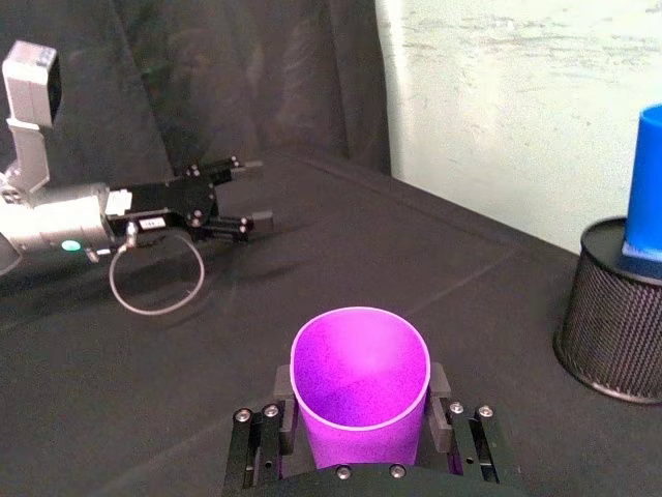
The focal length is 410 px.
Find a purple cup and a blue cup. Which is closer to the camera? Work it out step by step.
Purple cup: pixel (359, 364), depth: about 17.5 cm
Blue cup: pixel (644, 211), depth: about 24.5 cm
Compare the depths: 17.5 < 24.5
Closer: purple cup
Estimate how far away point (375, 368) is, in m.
0.174
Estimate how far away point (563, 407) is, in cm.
27.6
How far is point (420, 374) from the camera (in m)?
0.158
